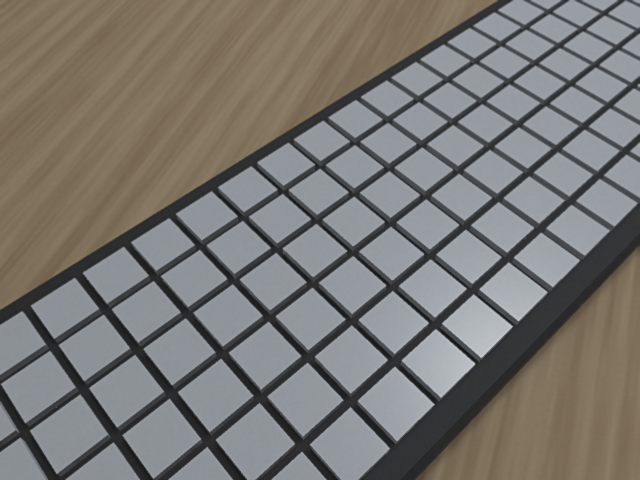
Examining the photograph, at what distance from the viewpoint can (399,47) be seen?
29.9 centimetres

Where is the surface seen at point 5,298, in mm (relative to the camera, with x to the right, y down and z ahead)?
(-115, 21, 213)

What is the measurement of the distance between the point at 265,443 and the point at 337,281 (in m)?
0.058

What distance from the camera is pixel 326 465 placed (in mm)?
165

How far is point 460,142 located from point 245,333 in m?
0.116

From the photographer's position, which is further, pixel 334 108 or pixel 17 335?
pixel 334 108

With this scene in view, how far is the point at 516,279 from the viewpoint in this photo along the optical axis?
19.9cm

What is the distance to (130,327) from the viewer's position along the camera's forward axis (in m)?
0.188

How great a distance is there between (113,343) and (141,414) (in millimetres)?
25

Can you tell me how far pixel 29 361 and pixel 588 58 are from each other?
0.259 meters

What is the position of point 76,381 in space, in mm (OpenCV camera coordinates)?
(-75, 44, 180)

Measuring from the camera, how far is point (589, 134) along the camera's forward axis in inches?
9.41

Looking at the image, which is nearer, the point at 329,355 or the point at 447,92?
the point at 329,355

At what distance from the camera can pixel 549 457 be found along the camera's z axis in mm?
181

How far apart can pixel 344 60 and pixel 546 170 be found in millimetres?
118

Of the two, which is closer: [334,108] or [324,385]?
[324,385]

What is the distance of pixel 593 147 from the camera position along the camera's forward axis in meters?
0.235

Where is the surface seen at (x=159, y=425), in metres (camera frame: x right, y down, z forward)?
(-0.046, 0.054, 0.170)

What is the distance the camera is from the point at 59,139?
26.1cm

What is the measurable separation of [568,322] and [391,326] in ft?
0.224

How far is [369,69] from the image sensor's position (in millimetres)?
289
